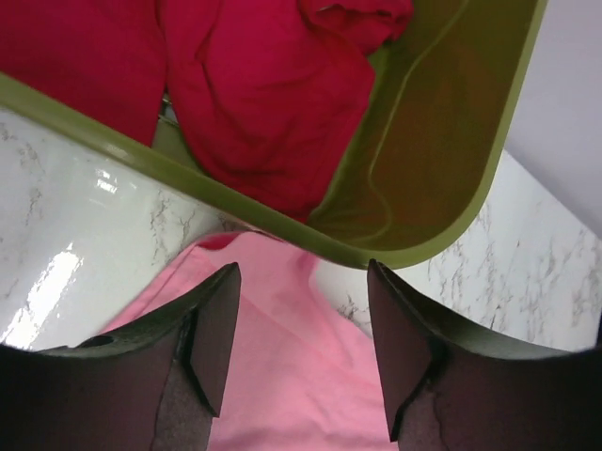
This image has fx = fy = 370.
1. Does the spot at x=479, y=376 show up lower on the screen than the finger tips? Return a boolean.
True
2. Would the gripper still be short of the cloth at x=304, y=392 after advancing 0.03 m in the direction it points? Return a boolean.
False
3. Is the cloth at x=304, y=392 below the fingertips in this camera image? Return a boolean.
True
